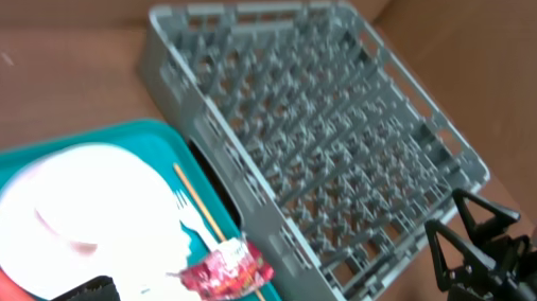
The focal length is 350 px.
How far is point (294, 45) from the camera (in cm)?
71.2
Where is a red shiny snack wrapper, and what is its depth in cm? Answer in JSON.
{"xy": [234, 271], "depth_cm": 42.1}
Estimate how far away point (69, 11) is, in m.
0.50
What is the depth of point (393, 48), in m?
1.03
